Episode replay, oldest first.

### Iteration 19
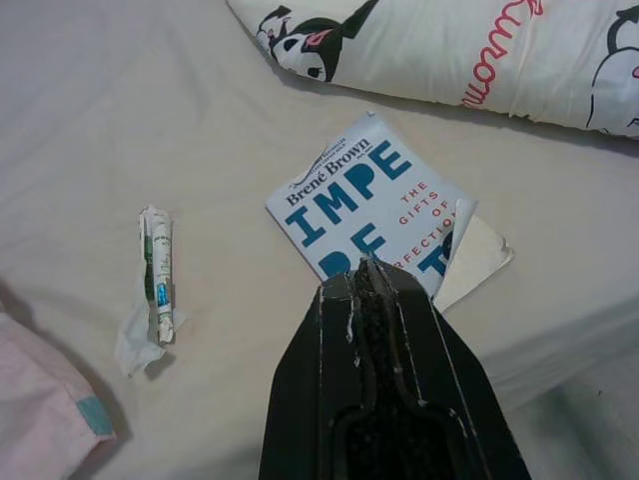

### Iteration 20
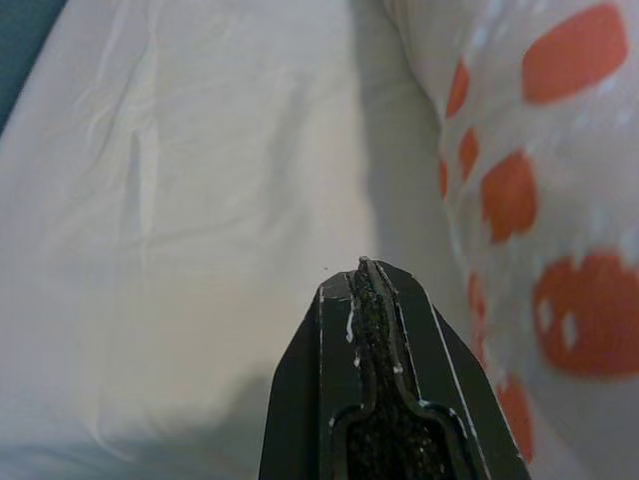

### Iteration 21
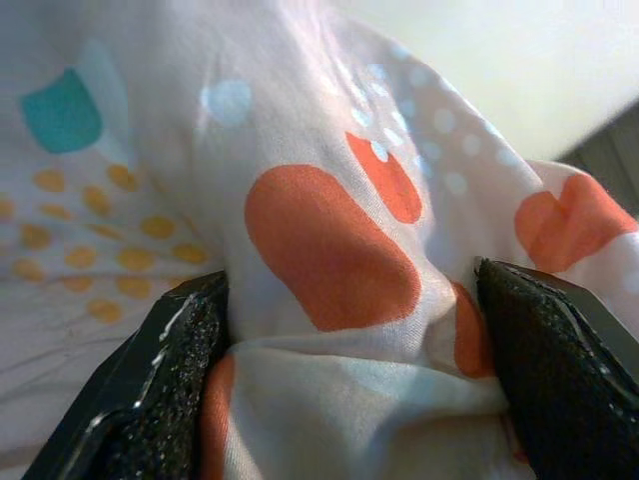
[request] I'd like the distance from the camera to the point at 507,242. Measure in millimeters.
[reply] 109 mm.
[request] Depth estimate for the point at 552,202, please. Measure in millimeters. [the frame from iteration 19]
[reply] 373 mm.
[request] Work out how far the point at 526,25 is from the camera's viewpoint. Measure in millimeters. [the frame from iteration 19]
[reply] 363 mm.
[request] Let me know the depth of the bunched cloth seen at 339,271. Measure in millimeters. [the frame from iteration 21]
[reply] 85 mm.
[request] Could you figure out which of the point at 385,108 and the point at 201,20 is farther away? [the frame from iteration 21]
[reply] The point at 385,108.
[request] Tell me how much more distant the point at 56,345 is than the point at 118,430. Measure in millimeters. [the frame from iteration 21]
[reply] 42 mm.
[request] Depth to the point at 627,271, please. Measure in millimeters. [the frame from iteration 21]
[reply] 92 mm.
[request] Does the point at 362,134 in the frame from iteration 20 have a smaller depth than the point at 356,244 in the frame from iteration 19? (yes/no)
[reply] Yes.
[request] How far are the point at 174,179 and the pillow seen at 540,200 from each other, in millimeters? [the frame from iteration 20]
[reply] 245 mm.
